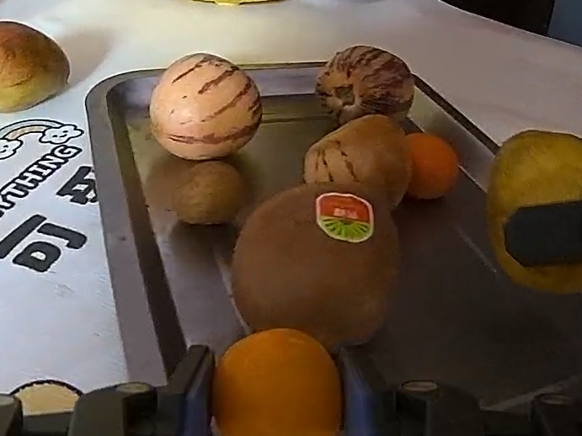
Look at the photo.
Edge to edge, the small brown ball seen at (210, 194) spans 29 millimetres.
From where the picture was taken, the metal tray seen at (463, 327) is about 224 millimetres away.
